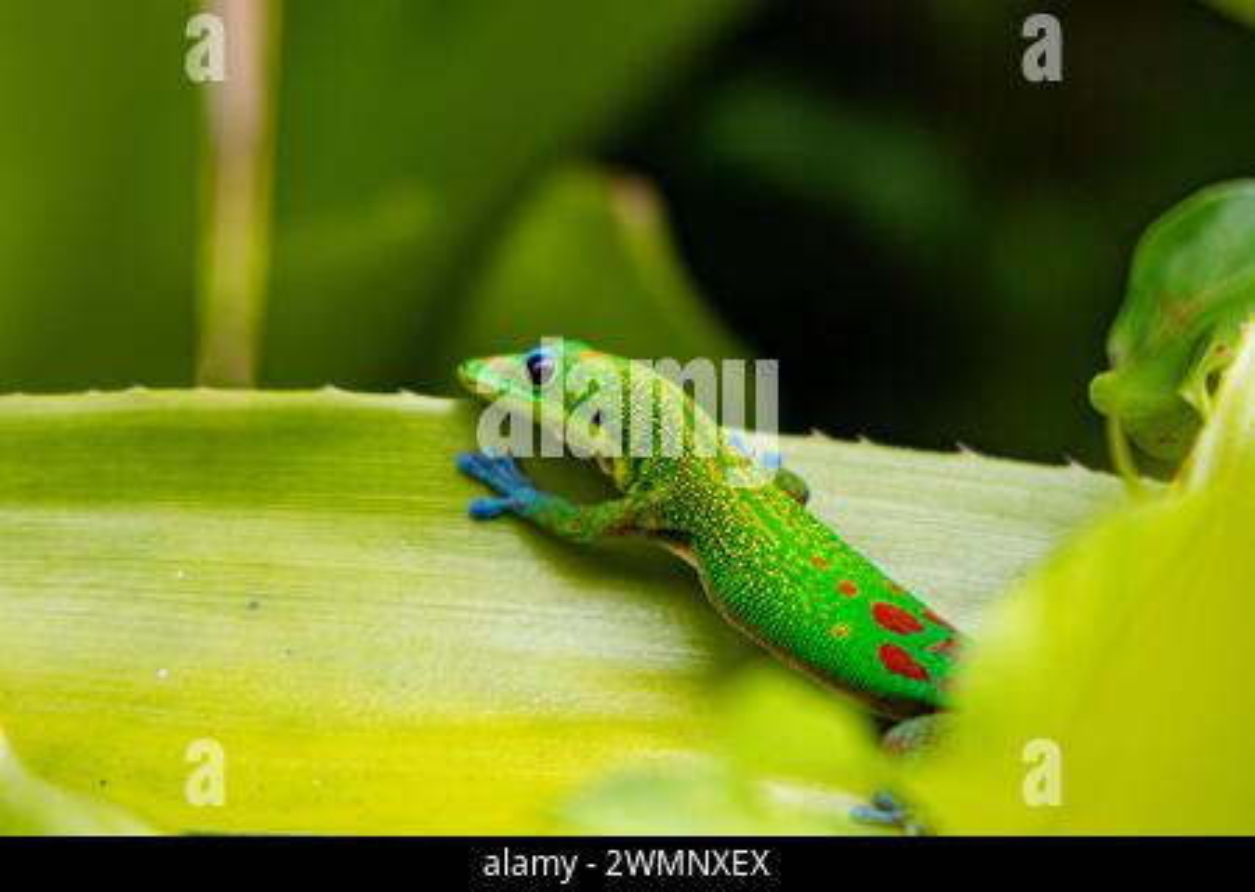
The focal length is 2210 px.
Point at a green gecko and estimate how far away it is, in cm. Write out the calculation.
Pixel: (720, 531)
Edge pixels: (481, 358), (944, 703)
Span in pixels = sqrt((944 - 481)^2 + (703 - 358)^2) = 577 px
Real span ≈ 5.2 cm
Depth = focal length * real span / span in pixels = 2210 * 5.2 / 577 = 19.9 cm
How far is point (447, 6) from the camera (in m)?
0.219
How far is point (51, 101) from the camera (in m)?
0.206
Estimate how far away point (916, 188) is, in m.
0.262
